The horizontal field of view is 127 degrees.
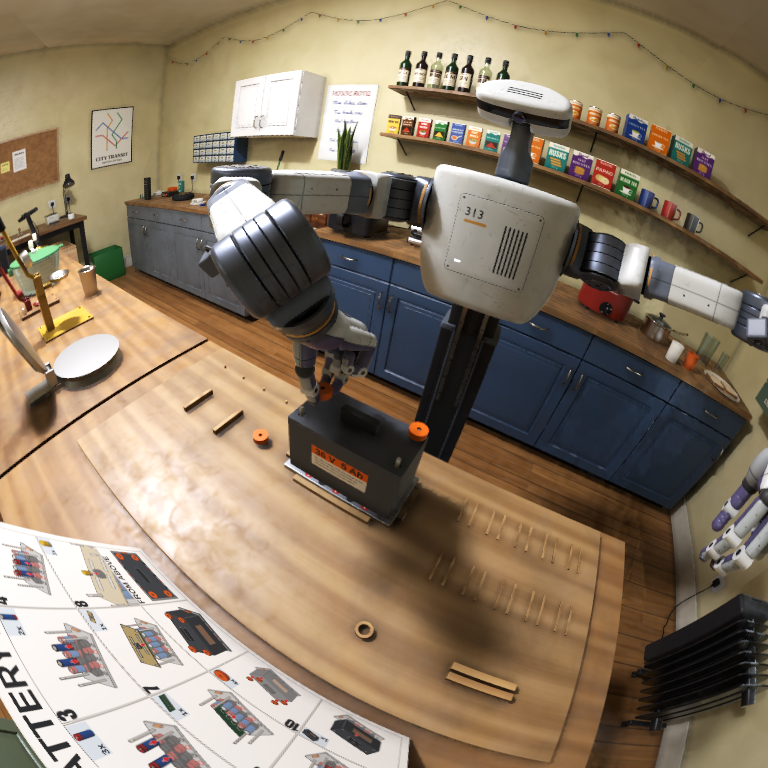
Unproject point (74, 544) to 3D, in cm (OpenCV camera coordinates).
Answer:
(-34.1, 17.7, 24.2)

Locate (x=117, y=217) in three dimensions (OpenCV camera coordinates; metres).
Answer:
(-3.076, -1.922, 2.818)

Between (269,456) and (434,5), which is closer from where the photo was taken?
(269,456)

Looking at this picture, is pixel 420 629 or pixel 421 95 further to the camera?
pixel 421 95

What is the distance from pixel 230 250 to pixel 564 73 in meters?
2.220

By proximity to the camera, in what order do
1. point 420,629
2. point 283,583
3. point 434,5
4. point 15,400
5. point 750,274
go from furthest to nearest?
1. point 434,5
2. point 750,274
3. point 15,400
4. point 283,583
5. point 420,629

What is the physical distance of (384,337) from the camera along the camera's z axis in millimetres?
1932

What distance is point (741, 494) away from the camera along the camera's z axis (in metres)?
0.197

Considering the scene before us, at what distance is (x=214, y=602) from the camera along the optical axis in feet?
1.109

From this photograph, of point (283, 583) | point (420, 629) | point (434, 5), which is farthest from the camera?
point (434, 5)

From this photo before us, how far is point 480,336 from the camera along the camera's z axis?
888mm

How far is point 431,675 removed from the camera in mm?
301

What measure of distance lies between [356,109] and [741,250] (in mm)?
2627

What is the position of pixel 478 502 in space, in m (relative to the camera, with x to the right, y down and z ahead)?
(0.153, 0.192, 0.522)

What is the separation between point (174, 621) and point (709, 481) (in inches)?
93.87

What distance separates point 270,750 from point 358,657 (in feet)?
0.580

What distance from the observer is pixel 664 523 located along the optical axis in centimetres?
150.8

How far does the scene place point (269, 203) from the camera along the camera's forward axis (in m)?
0.244

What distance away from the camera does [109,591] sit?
8.78 inches

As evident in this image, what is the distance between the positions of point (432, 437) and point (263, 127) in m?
2.414

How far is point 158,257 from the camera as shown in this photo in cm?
268.8

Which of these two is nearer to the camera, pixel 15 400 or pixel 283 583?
pixel 283 583

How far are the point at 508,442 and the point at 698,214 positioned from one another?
182.1 centimetres
